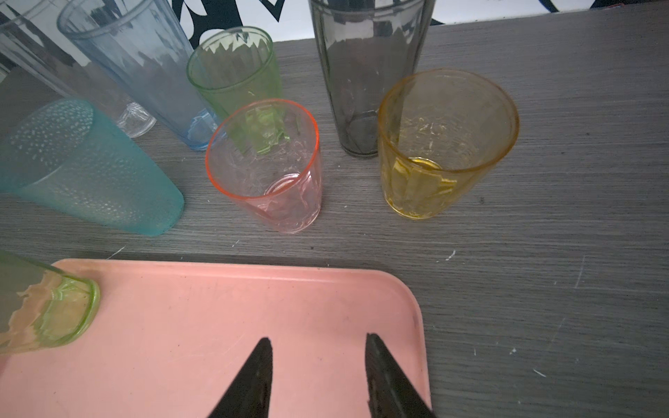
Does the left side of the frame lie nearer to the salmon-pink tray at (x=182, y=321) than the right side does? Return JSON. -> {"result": "yes"}
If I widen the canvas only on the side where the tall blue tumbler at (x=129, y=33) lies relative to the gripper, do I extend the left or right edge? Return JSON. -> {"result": "left"}
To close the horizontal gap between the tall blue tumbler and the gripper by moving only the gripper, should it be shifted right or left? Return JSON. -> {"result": "left"}
